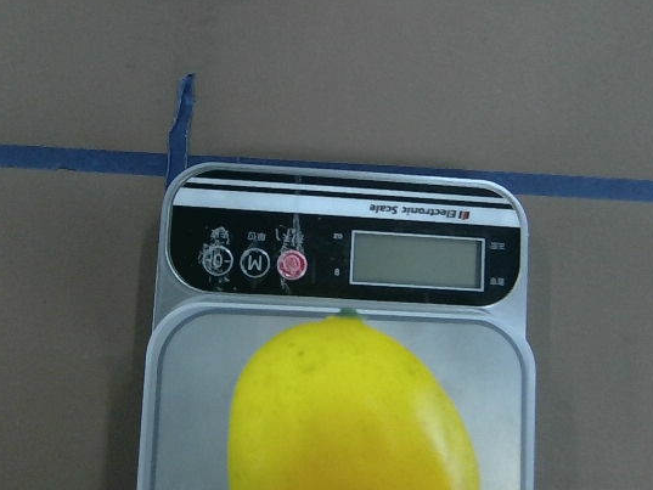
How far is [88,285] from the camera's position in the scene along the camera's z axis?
238mm

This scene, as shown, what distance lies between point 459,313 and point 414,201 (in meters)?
0.047

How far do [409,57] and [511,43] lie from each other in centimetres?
4.8

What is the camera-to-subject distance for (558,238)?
0.835 feet

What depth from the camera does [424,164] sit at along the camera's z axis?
251mm

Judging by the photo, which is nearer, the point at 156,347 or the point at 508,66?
the point at 156,347

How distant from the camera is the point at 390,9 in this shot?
0.827ft

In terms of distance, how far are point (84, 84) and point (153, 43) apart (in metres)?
0.035

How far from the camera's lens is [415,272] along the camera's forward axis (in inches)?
8.91

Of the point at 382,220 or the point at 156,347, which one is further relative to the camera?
the point at 382,220

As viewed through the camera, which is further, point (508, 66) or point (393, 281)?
point (508, 66)

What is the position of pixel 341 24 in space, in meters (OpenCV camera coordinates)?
(0.007, -0.099, 0.250)

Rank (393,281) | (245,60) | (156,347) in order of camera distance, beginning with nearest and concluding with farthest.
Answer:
(156,347) < (393,281) < (245,60)

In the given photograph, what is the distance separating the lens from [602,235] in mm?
256

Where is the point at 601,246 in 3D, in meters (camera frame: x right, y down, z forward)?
(0.124, 0.000, 0.256)

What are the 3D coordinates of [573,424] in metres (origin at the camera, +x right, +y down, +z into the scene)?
(0.109, 0.079, 0.252)

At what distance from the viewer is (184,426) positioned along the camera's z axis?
0.204m

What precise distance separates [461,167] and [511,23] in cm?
7.1

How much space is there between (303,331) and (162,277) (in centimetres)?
8.2

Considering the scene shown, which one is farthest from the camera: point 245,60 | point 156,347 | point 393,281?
point 245,60

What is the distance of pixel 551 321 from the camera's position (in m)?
0.253

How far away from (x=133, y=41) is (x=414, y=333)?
0.172m

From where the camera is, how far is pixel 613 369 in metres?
0.255
